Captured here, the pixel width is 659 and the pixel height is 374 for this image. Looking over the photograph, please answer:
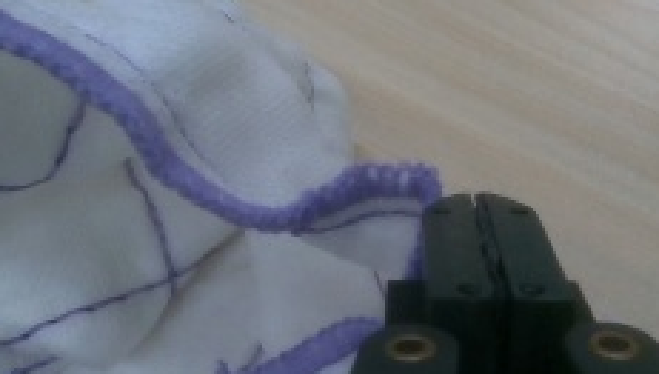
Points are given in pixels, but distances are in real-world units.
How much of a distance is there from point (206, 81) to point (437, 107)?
80mm

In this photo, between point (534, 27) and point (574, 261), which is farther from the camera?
point (534, 27)

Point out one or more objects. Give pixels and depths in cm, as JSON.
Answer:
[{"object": "cloth", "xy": [27, 246], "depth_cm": 11.8}]

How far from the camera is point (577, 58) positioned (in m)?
0.181

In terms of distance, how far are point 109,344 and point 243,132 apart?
5.0cm

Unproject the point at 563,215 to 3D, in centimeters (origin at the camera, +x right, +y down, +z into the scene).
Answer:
(6.1, 0.7, 15.5)

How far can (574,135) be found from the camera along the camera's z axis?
6.58 inches

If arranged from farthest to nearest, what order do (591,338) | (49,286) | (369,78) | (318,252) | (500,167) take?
(369,78) > (500,167) > (318,252) > (49,286) > (591,338)

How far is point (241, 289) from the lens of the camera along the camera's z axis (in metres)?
0.146

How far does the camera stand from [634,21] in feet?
0.607

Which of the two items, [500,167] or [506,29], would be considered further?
[506,29]

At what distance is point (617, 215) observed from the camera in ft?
0.501

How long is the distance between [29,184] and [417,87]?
4.31 inches

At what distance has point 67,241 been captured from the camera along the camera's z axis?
120mm

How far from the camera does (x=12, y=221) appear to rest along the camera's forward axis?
116mm

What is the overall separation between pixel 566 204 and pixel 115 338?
111 millimetres

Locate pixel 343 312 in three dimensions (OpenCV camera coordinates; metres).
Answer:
(0.004, 0.028, 0.137)

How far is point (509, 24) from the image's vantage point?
0.192m
